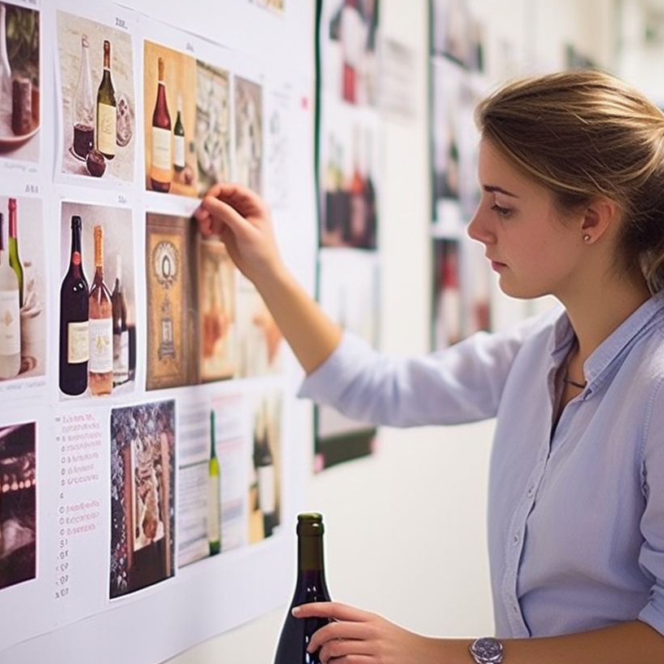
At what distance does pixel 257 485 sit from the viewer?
175 cm

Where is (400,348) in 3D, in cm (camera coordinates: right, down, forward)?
(14, 3, 247)

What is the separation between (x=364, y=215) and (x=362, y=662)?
3.31 feet

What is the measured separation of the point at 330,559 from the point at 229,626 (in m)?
0.43

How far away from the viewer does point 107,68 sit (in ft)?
4.47

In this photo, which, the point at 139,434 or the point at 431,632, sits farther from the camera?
the point at 431,632

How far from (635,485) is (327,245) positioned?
75 centimetres

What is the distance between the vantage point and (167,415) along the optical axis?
151cm

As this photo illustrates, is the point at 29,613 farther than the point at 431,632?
No

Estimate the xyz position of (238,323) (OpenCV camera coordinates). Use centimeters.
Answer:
(-13, -1, 170)

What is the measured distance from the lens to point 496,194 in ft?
5.11

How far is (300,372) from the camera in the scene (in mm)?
1886

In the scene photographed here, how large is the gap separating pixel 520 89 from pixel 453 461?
1.36 meters

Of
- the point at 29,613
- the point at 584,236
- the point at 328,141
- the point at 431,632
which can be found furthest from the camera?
the point at 431,632

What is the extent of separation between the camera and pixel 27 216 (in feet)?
4.06

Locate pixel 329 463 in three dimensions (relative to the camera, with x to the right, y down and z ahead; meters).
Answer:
(0.00, 0.22, 2.07)

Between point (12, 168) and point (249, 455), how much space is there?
25.4 inches

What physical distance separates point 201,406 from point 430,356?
1.60 ft

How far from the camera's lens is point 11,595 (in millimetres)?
1237

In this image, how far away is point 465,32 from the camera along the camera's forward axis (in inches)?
111

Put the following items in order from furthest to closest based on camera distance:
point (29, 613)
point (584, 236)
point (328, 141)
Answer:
point (328, 141)
point (584, 236)
point (29, 613)

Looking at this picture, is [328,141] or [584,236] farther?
[328,141]

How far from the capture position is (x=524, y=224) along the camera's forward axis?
1.54 meters
